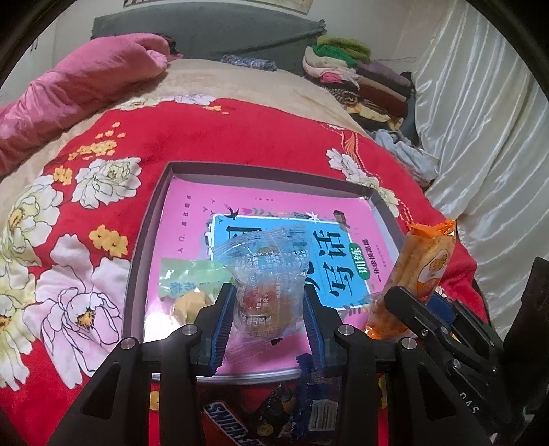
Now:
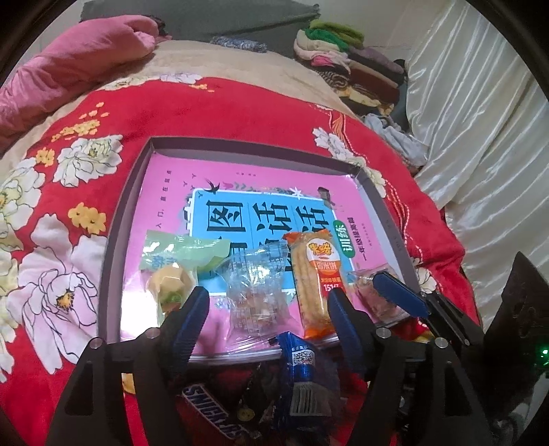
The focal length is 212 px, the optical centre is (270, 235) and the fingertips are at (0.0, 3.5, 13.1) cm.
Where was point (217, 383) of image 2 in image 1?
[238, 401]
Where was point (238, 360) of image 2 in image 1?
[259, 380]
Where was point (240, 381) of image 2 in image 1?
[260, 399]
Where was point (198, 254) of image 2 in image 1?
[215, 276]
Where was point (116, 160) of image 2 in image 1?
[135, 183]
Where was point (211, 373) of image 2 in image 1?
[233, 391]
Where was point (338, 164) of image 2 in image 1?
[352, 186]
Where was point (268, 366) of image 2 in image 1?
[287, 385]
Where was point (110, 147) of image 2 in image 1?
[129, 169]
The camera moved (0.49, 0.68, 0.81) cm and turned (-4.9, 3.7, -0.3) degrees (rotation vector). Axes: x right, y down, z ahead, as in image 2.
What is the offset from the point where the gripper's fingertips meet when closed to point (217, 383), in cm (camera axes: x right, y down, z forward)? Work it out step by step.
Match in image 1: (238, 401)
Lens distortion: too large to triangulate
Estimated depth: about 11.2 cm
Right of the camera: about -3.5 cm
Down from the camera: about 9.8 cm
Offset = (right, down, depth) - fingertips = (-3.5, 9.8, 11.2) - (0.0, 3.5, 13.1) = (-3.5, 6.3, -1.9) cm
Is that point where the fingertips would close? no
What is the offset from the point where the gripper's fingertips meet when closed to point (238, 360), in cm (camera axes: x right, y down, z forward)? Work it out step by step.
Match in image 1: (259, 380)
Lens distortion: too large to triangulate
Estimated depth: about 11.4 cm
Right of the camera: about -2.0 cm
Down from the camera: about 7.8 cm
Offset = (right, down, depth) - fingertips = (-2.0, 7.8, 11.4) - (0.0, 3.5, 13.1) = (-2.0, 4.3, -1.7) cm
Is that point where the fingertips would close? no
